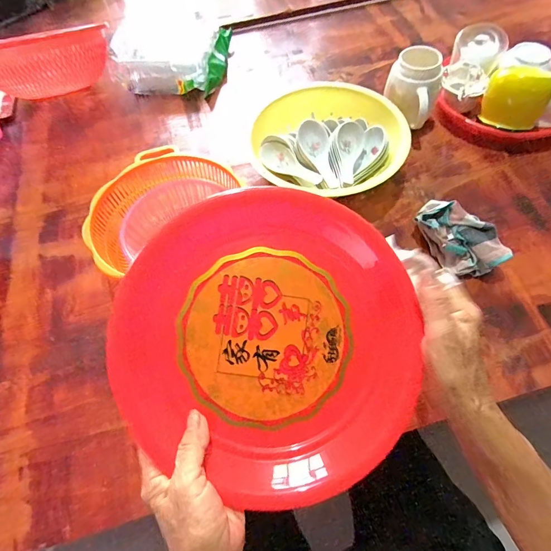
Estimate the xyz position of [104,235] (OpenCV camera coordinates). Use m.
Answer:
(-0.239, -0.056, 0.506)

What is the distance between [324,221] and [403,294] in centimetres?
9.5

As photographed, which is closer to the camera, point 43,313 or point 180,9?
point 43,313

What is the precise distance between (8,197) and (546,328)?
2.812 feet

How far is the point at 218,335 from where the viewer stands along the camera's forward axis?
322mm

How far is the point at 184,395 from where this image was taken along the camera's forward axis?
1.021 feet

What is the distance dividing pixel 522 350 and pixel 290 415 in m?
0.318

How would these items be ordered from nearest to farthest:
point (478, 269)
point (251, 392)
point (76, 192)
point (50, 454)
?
point (251, 392) → point (50, 454) → point (478, 269) → point (76, 192)

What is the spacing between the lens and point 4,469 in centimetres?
41.5

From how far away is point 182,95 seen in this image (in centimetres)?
73.4

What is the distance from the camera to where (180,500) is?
0.259m

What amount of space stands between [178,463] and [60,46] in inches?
30.89

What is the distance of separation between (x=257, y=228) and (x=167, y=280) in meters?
0.093

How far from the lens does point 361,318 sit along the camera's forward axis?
32.9 cm

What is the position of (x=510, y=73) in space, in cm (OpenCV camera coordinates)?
(36.7, -31.6, 56.7)

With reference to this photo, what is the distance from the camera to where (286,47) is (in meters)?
0.805

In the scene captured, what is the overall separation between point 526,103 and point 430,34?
35.0 centimetres

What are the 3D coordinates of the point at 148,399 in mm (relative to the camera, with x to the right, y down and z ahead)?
(-104, 101, 297)

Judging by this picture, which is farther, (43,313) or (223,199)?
(43,313)

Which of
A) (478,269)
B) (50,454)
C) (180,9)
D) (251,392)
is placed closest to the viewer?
(251,392)

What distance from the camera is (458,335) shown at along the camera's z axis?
28.6 centimetres

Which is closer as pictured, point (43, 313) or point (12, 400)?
point (12, 400)

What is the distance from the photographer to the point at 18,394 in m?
0.460
